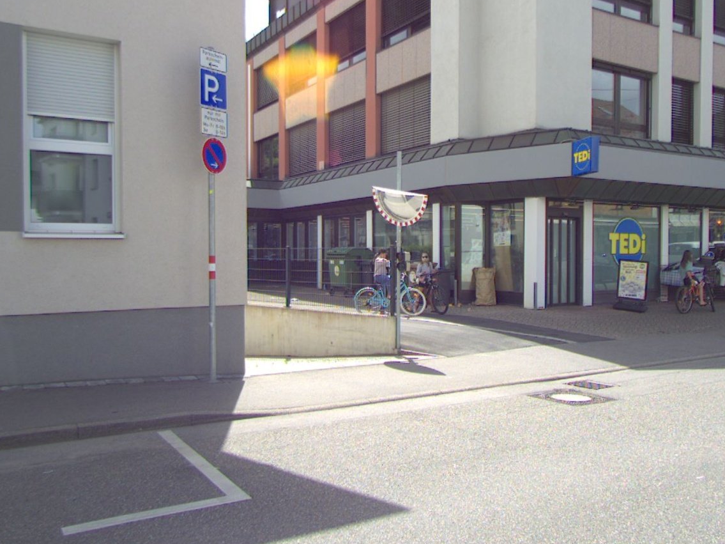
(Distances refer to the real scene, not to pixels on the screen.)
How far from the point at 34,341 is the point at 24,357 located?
0.19 metres

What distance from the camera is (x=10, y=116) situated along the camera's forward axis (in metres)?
6.47

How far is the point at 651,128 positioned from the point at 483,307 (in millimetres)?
7439

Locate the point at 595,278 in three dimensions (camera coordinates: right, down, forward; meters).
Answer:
(5.84, 0.14, 16.11)

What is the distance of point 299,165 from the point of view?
23733mm

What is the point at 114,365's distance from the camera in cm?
714

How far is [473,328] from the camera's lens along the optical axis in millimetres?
11431

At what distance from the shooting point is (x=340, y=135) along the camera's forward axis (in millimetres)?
21217

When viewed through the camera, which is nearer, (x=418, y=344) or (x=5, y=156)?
(x=5, y=156)

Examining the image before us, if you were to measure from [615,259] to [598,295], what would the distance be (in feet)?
3.99

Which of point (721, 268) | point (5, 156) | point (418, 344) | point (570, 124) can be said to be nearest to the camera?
point (5, 156)

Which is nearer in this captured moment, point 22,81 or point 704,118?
point 22,81

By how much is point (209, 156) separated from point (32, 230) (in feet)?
6.86

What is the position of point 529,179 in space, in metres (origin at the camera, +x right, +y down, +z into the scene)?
(3.83, -2.03, 14.56)

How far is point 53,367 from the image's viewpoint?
22.2 feet

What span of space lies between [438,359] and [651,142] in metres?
10.1

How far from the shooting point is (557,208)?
1531 cm

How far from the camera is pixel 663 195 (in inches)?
645

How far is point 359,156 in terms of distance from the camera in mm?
19603

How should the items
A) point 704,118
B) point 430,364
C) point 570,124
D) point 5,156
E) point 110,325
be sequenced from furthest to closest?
point 704,118
point 570,124
point 430,364
point 110,325
point 5,156

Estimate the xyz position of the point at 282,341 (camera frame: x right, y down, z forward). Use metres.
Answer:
(-1.51, 1.26, 11.81)

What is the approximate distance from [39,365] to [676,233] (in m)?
16.8

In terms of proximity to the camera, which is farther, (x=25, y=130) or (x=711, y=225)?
(x=711, y=225)
